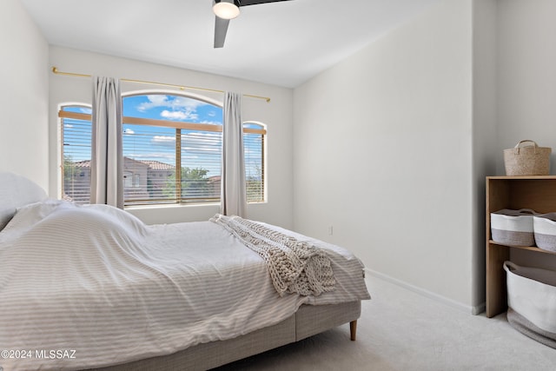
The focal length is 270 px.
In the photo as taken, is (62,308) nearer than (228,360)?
Yes

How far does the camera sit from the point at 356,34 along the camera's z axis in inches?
112

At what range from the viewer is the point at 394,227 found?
281cm

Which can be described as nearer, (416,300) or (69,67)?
(416,300)

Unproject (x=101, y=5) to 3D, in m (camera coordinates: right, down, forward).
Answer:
(-1.55, -1.57, 2.36)

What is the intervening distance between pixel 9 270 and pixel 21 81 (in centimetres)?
198

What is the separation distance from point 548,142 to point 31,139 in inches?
172

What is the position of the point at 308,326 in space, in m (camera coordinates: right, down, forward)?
(0.19, 0.85, 1.63)

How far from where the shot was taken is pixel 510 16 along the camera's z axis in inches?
87.6

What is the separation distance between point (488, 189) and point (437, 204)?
1.39 feet

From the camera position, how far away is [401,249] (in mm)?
2748

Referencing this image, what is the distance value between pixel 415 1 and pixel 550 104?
52.5 inches

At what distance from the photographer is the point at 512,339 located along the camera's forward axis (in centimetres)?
180

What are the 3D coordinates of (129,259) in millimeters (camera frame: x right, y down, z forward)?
(-810, 401, 1467)

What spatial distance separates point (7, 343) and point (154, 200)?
2.81 metres

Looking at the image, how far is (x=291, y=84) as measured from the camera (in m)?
4.30

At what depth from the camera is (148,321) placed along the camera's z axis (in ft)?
3.95

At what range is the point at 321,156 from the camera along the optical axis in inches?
152

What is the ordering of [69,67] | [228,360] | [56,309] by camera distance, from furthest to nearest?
[69,67] → [228,360] → [56,309]

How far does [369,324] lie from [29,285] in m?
2.04

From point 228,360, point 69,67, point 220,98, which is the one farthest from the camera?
point 220,98

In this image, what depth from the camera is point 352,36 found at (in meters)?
2.88

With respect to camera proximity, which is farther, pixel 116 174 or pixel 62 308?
pixel 116 174
